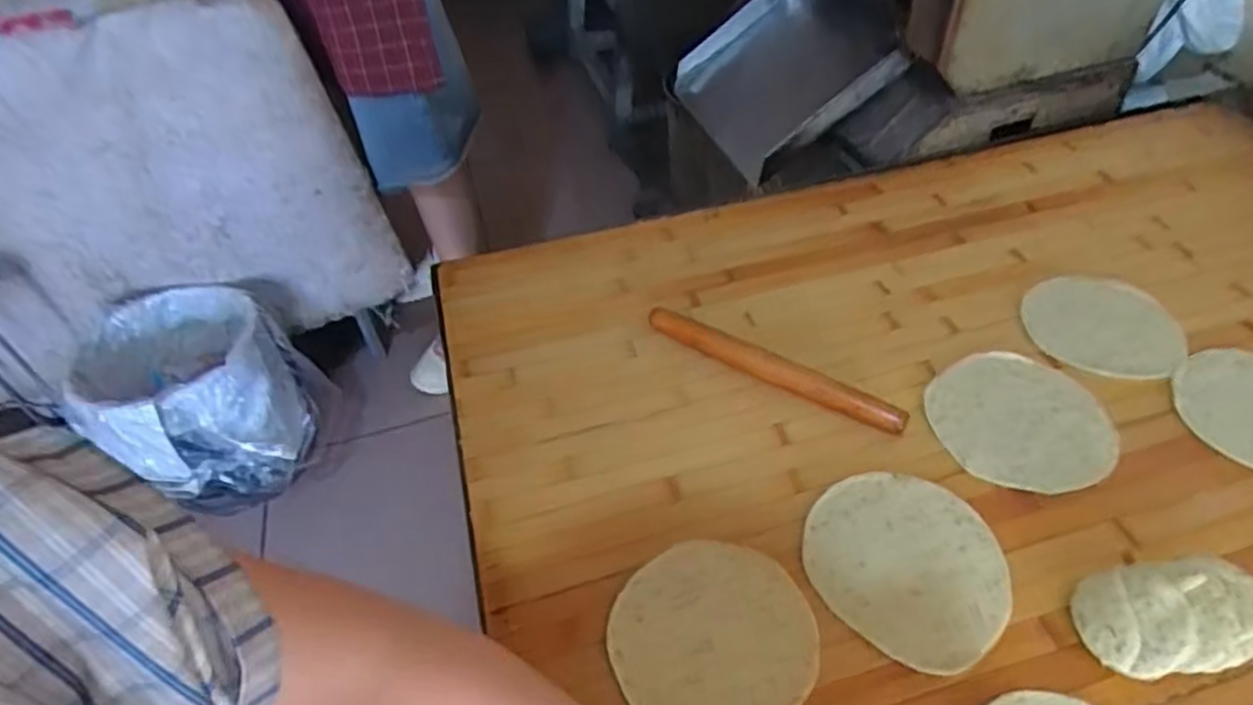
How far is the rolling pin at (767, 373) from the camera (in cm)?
61.7
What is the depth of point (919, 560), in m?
0.488
